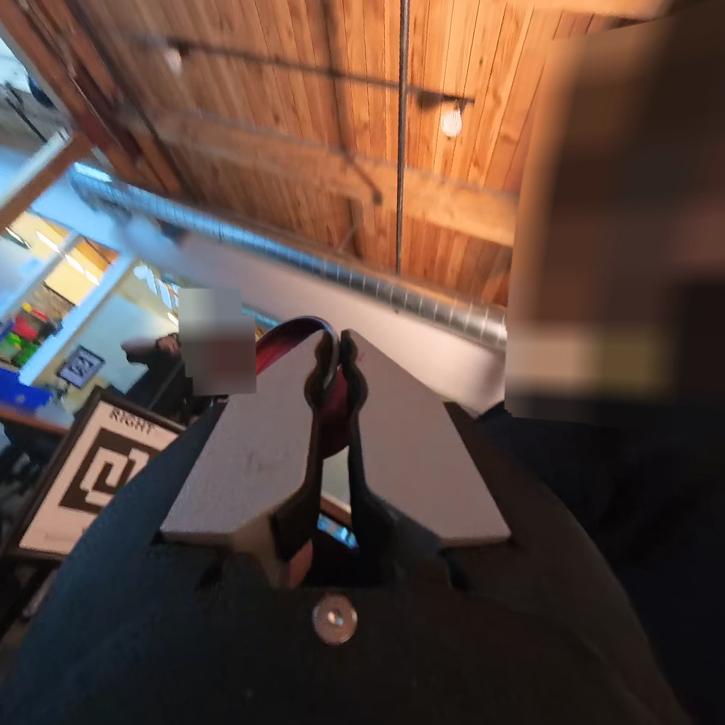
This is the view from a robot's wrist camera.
1. At what distance from the camera does the surface at x=37, y=268 appear? Round it.
4.5 m.
2. Quick one: depth of the surface at x=126, y=169? Round it.
3.9 m.
3. Is the surface at x=309, y=102 nearer than 2 m to the camera or not?
No.
4. In the actual world, the surface at x=282, y=362 is how far from the surface at x=159, y=106? Round it.
4.7 m.
